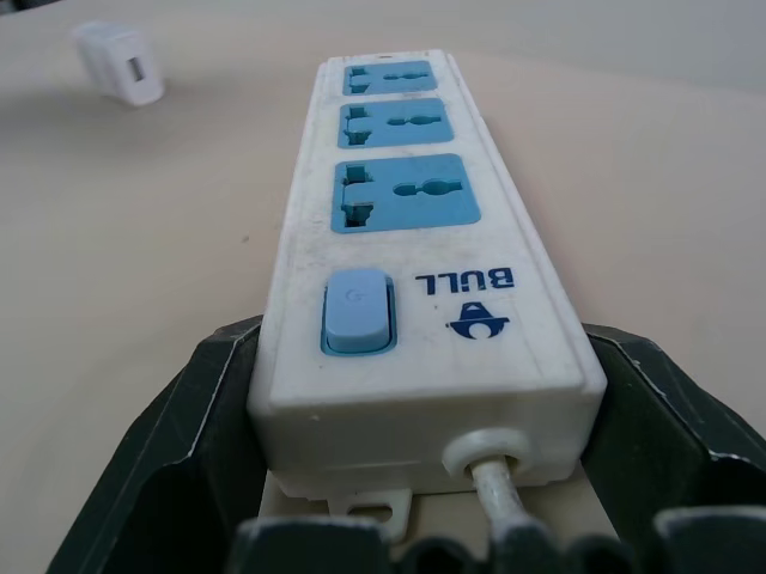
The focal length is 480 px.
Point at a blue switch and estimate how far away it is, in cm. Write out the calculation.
Pixel: (357, 316)
Opposite edges: (324, 311), (389, 311)
Apparent size = 389 - 324 = 65 px
Physical size ≈ 1.1 cm
Distance = focal length × physical size / apparent size = 480 × 1.1 / 65 = 8.1 cm
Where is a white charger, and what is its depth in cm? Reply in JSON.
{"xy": [115, 54], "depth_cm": 26.9}
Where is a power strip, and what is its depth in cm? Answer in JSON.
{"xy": [424, 347], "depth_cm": 7.7}
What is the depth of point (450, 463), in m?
0.078
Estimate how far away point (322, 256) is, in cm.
9.7
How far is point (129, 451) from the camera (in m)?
0.061
